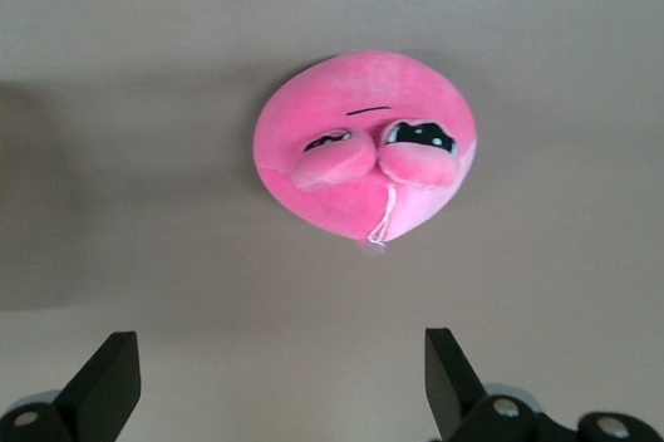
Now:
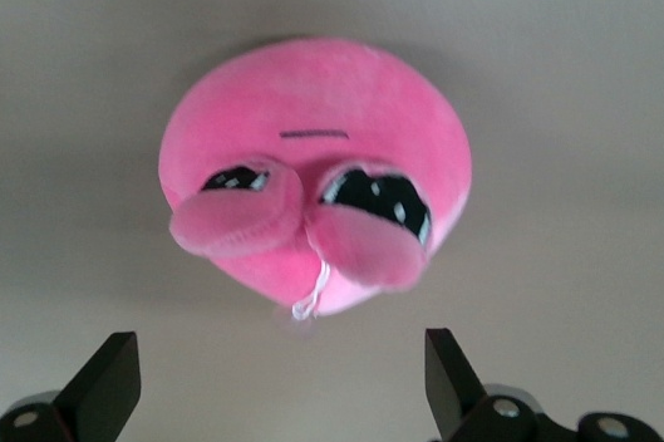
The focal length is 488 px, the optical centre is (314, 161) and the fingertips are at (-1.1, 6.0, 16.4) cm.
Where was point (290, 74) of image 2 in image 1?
[343, 76]
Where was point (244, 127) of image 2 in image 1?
[320, 113]
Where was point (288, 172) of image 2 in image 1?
[361, 131]
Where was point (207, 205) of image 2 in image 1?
[317, 155]
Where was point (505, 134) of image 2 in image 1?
[495, 105]
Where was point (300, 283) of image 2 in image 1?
[375, 211]
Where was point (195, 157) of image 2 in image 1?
[288, 140]
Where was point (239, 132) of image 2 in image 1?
[317, 117]
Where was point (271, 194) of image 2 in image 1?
[358, 139]
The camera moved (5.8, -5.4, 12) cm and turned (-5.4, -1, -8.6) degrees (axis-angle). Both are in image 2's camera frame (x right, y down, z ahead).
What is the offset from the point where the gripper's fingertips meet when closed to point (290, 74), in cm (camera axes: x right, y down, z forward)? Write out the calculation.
In image 1: (343, 76)
Lens distortion: small
Without the rotation = (343, 76) rotated by (5.4, 1, 8.6) degrees = (368, 34)
Disparity in x = 368 − 290 = 78 px
Pixels from centre = 368 − 314 = 54 px
Depth = (focal length × move right − pixels from centre × move ahead) / disparity = (488 × 5.8 − 54 × 12) / 78 = (2830.4 − 648) / 78 = 2182.4 / 78 = 28.0 cm
Right of the camera = (x − centre x) × depth / focal length = (290 − 314) × 28.0 / 488 = -1.4 cm
Down from the camera = (y − centre y) × depth / focal length = (74 − 161) × 28.0 / 488 = -5.0 cm
Offset = (right, down, depth) − fingertips = (-1.4, -5.0, 28.0) − (-1.1, 6.0, 16.4) = (-0.3, -11.0, 11.6) cm
Would the fingertips close on that exact spot? no
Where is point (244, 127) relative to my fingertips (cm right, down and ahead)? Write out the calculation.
In image 1: (320, 113)
Lens distortion: small
Without the rotation = (320, 113) rotated by (5.4, 1, 8.6) degrees = (339, 68)
Disparity in x = 339 − 244 = 95 px
Pixels from centre = 339 − 314 = 25 px
Depth = (focal length × move right − pixels from centre × move ahead) / disparity = (488 × 5.8 − 25 × 12) / 95 = (2830.4 − 300) / 95 = 2530.4 / 95 = 26.6 cm
Right of the camera = (x − centre x) × depth / focal length = (244 − 314) × 26.6 / 488 = -3.8 cm
Down from the camera = (y − centre y) × depth / focal length = (127 − 161) × 26.6 / 488 = -1.9 cm
Offset = (right, down, depth) − fingertips = (-3.8, -1.9, 26.6) − (-1.1, 6.0, 16.4) = (-2.7, -7.9, 10.2) cm
Would the fingertips close on that exact spot? no
